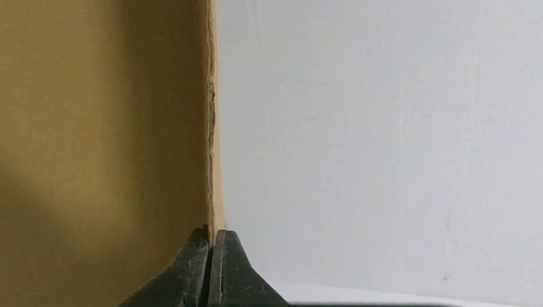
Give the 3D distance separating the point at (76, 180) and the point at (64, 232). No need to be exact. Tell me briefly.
Straight line: 3 cm.
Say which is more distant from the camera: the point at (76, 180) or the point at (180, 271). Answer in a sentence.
It's the point at (76, 180).
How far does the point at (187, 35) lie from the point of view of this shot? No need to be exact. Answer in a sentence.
It's about 17 cm away.
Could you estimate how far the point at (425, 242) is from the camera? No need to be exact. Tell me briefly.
58 cm or so.
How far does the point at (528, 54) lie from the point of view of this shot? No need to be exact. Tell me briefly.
Looks like 43 cm.
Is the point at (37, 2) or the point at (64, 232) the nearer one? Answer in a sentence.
That's the point at (37, 2).
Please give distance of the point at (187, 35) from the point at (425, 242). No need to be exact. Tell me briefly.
Approximately 49 cm.
